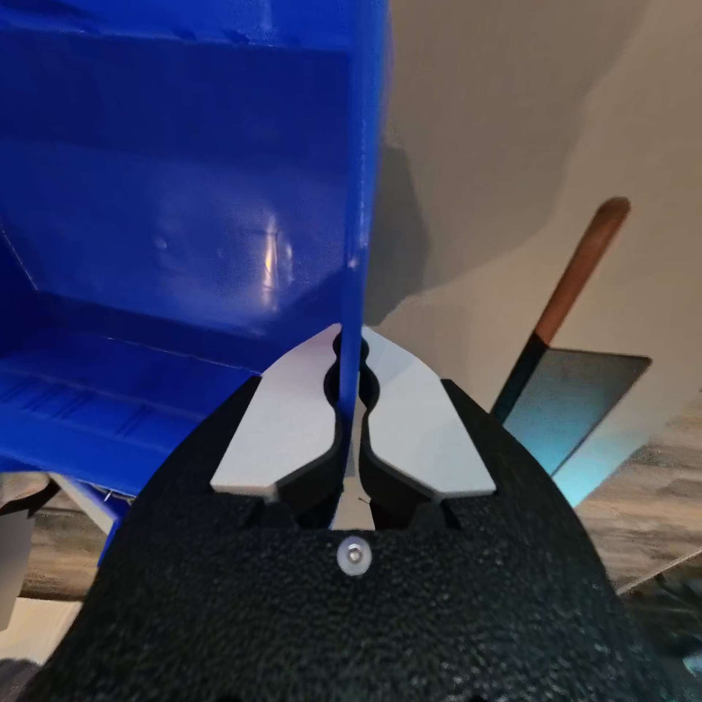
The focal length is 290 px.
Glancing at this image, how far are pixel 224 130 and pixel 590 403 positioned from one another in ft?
1.224

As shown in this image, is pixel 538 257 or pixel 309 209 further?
pixel 538 257

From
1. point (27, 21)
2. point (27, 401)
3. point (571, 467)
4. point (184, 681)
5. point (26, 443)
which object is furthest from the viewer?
point (571, 467)

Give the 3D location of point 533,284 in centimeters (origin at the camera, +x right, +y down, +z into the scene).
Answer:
(13.9, -5.0, 22.4)

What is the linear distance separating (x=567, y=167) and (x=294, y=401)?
216mm

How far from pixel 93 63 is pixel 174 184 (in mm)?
54

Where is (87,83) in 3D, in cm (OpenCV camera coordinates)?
(-12.8, -13.0, 14.3)

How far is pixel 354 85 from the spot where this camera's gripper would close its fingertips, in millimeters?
97

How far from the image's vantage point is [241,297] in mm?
199

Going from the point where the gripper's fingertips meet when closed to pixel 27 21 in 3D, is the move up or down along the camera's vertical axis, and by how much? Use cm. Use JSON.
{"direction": "up", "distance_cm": 13.8}

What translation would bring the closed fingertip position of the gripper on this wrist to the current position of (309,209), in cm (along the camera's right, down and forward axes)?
(-2.3, -6.8, 1.7)

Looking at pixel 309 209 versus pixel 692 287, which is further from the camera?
pixel 692 287

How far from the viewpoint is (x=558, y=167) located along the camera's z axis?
17.9 centimetres

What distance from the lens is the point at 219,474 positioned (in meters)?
0.066

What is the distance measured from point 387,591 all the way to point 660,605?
3.841 metres

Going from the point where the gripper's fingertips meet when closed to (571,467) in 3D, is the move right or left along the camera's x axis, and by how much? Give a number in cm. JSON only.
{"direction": "right", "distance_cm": 26.6}

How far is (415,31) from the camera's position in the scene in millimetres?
148

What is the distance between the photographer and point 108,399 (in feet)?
0.680

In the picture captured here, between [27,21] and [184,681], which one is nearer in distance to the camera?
[184,681]

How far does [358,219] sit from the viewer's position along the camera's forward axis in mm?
68

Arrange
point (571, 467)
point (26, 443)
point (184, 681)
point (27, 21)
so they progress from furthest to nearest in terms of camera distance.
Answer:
point (571, 467)
point (26, 443)
point (27, 21)
point (184, 681)

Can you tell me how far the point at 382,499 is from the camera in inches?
2.94

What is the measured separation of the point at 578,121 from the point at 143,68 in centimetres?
22.6

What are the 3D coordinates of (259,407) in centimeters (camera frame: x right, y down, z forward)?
(-2.6, 1.6, 8.4)

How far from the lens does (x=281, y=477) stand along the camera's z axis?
65mm

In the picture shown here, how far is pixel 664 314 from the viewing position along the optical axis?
232 mm

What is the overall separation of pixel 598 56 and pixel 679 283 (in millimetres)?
167
